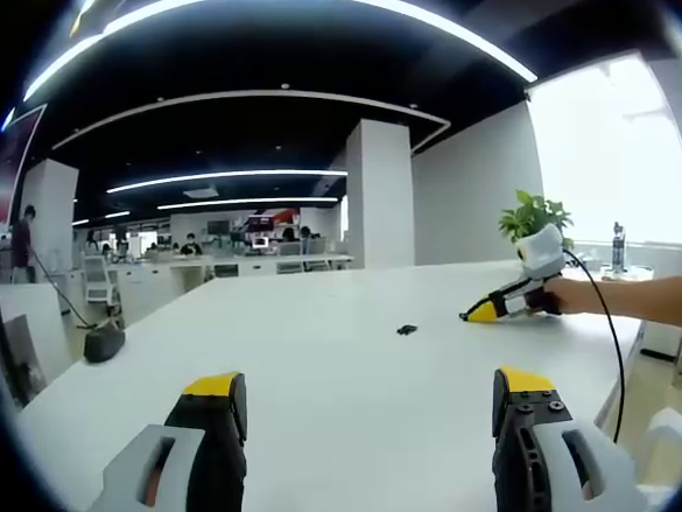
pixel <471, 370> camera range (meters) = 0.21
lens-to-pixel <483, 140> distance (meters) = 2.58
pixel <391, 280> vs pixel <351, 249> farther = pixel <351, 249>
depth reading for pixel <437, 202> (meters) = 3.64
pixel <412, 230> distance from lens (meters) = 3.80
